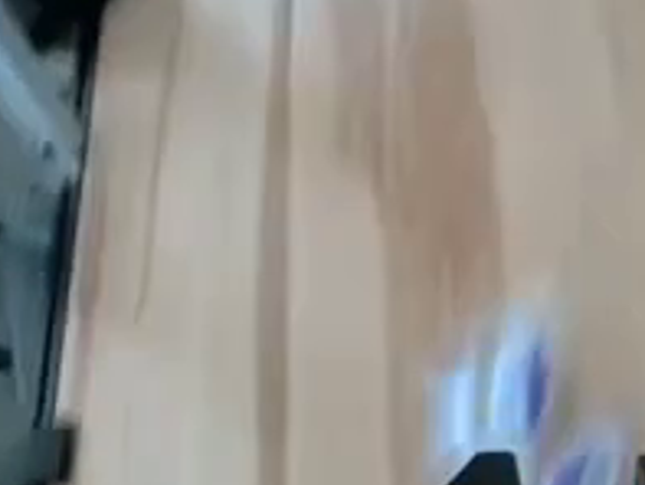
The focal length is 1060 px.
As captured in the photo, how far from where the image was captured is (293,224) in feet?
1.247

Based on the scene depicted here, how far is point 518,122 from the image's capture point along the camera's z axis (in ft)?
1.032

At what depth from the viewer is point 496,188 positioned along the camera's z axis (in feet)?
1.019

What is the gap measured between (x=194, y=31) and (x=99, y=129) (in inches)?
2.79

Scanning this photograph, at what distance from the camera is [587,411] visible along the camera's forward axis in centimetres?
25.6

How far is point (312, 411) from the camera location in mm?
333

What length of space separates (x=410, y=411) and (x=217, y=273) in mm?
125

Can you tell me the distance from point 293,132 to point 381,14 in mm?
54

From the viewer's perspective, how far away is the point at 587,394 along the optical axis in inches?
10.16

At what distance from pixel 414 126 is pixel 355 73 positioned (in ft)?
0.150

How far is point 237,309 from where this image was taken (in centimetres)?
38.5

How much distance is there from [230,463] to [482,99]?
144mm

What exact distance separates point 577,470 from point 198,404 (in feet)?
0.553

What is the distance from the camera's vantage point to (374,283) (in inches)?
13.17

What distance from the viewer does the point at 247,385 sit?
0.364 metres

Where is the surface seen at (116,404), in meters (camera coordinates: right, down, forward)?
(-0.078, 0.063, 0.422)

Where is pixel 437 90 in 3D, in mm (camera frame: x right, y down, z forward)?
(38, -49, 349)

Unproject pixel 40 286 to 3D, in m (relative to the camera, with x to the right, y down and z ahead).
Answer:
(-0.127, 0.021, 0.512)
